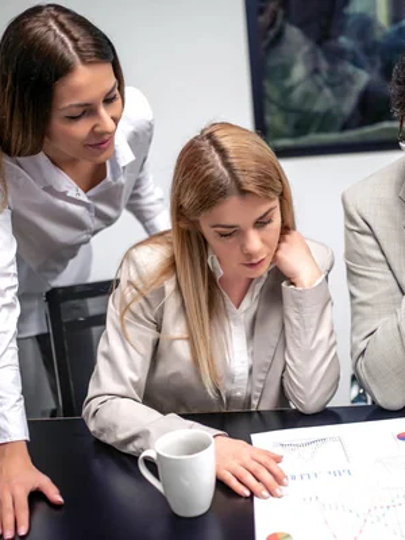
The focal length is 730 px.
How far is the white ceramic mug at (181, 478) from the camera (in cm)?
105.6
